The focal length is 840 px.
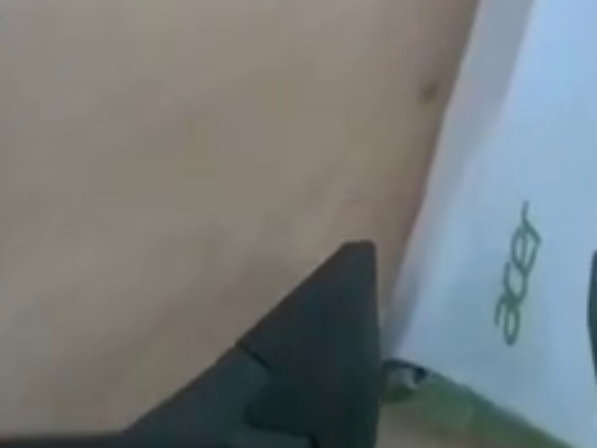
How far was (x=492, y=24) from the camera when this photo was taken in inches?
5.23

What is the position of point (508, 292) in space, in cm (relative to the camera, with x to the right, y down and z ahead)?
(3.1, 1.0, 12.1)

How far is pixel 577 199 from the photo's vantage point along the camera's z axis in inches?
5.18

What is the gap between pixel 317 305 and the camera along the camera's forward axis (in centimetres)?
8.7

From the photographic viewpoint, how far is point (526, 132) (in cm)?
12.6

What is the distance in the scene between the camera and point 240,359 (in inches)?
3.00

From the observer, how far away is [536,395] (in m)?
0.122

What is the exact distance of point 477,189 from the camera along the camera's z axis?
119 mm

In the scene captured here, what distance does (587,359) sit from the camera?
130 mm

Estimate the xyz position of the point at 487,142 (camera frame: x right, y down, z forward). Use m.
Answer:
(0.028, -0.012, 0.121)

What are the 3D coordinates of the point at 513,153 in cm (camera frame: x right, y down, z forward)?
(3.3, -1.1, 12.4)

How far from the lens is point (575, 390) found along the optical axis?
5.02 inches
